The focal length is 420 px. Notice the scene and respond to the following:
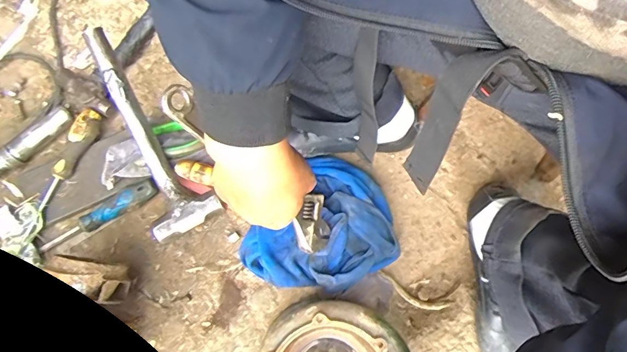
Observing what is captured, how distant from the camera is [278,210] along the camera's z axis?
38.4 centimetres

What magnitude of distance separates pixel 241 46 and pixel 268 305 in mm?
429

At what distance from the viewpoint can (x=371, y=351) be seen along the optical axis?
1.712 feet

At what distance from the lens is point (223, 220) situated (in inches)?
24.70

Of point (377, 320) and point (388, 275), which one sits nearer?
point (377, 320)

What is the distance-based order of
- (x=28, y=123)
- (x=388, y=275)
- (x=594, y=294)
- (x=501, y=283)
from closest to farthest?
1. (x=594, y=294)
2. (x=501, y=283)
3. (x=388, y=275)
4. (x=28, y=123)

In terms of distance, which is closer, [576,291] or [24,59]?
[576,291]

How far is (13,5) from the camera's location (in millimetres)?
715

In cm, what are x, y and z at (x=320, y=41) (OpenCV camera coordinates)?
(0.7, -12.6, 39.0)

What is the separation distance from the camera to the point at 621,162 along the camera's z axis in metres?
0.208

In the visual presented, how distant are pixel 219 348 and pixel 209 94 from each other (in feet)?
1.393

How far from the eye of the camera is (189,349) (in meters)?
0.590

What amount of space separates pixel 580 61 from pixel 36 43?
797 millimetres

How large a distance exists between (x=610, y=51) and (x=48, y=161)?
2.374 ft

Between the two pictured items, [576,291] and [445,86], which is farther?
[576,291]

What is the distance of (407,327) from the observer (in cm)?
59.8

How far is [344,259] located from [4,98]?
596 mm

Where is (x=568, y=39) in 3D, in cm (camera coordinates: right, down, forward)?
(12.6, -6.8, 20.7)

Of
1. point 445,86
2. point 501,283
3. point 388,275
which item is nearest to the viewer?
point 445,86

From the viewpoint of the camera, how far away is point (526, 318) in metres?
0.463

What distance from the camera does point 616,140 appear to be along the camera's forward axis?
208 millimetres

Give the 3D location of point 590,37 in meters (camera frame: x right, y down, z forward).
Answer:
(0.130, -0.065, 0.197)

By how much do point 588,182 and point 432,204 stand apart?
0.417 metres
